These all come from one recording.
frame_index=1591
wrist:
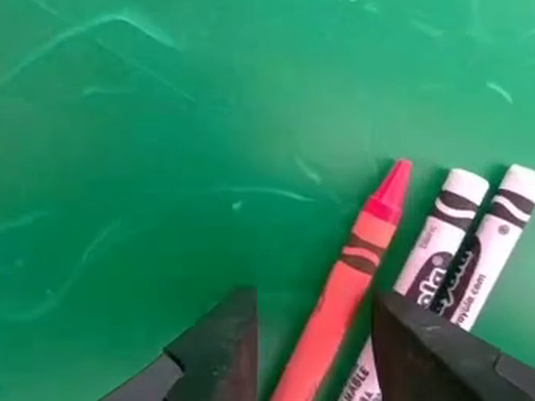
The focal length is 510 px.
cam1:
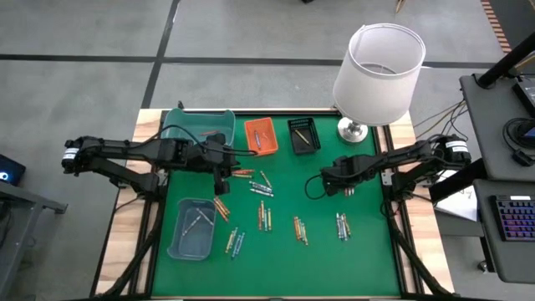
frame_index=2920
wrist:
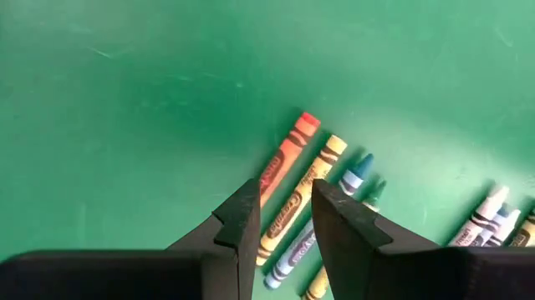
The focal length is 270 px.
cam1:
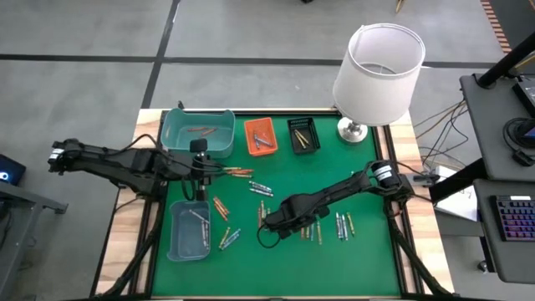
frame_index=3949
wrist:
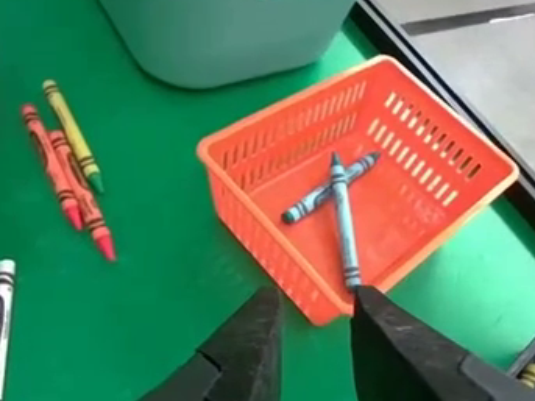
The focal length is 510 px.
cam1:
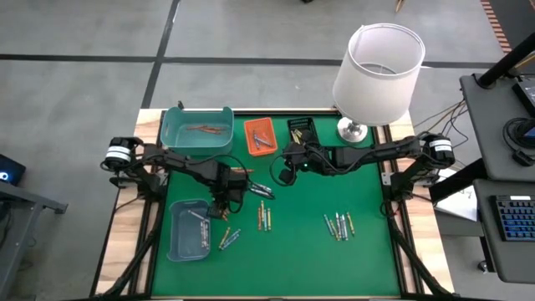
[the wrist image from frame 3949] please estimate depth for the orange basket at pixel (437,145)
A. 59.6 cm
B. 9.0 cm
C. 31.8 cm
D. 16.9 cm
C

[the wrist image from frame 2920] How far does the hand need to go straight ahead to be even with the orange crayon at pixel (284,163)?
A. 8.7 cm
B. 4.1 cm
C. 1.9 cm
C

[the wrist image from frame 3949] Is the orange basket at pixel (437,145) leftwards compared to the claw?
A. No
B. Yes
A

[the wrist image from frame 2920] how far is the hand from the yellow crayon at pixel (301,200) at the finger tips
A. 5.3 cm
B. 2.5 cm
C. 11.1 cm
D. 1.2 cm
B

